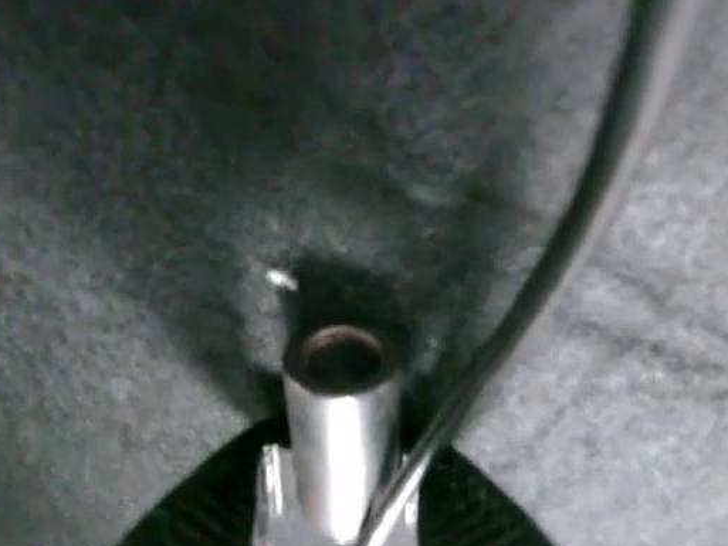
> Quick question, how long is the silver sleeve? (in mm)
approximately 41 mm
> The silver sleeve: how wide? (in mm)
approximately 19 mm
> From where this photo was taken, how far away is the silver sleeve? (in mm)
approximately 102 mm
